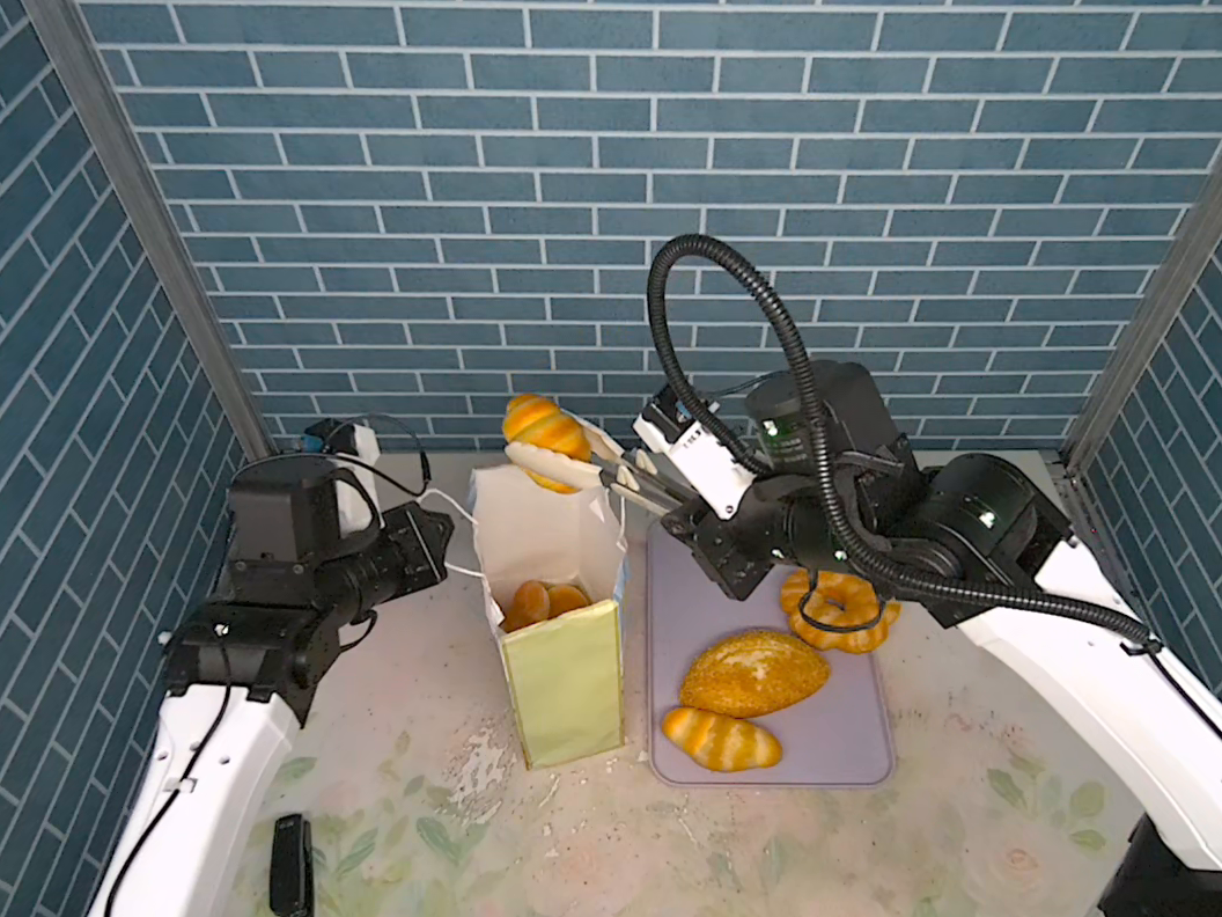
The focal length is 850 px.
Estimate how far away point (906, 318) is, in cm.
111.1
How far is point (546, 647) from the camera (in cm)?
74.5
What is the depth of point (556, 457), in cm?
69.3
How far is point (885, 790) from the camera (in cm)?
92.1
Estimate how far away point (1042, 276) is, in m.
1.061
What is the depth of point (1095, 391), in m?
1.199
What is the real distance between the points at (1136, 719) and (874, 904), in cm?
50.5
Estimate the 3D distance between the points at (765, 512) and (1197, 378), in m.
0.783
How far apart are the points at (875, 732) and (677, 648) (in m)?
0.245
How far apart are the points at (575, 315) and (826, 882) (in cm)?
73.2
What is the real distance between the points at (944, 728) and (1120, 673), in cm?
57.3
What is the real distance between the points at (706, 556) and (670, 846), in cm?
44.5
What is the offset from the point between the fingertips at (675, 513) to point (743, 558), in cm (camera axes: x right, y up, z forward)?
4.3, -3.3, -8.6
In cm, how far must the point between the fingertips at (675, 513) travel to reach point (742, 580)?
10.7
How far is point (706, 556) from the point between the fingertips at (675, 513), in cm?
10.8
